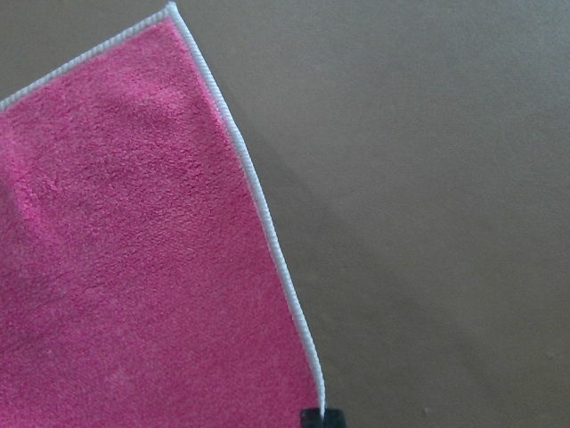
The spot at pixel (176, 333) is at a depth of 220 millimeters.
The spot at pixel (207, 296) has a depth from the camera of 220 millimeters.
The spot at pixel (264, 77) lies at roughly 227 millimeters from the camera.
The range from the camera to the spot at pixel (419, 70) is 218 millimeters.
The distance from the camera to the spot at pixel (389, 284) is 211 millimeters.
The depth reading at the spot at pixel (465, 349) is 204 millimeters.
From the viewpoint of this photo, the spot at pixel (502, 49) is 213 millimeters away.
